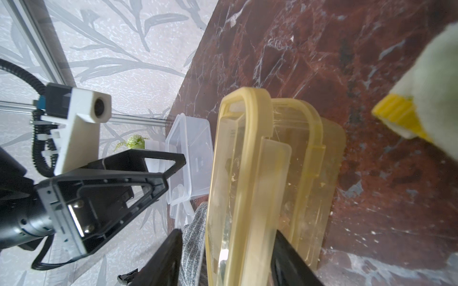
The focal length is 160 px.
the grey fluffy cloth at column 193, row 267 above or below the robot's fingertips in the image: Below.
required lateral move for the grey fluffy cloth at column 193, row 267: Left.
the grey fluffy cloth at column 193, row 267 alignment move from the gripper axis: Left: 5 centimeters, down: 20 centimeters.
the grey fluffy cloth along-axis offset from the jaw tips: 9 centimeters.
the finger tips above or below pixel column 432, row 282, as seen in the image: Above.
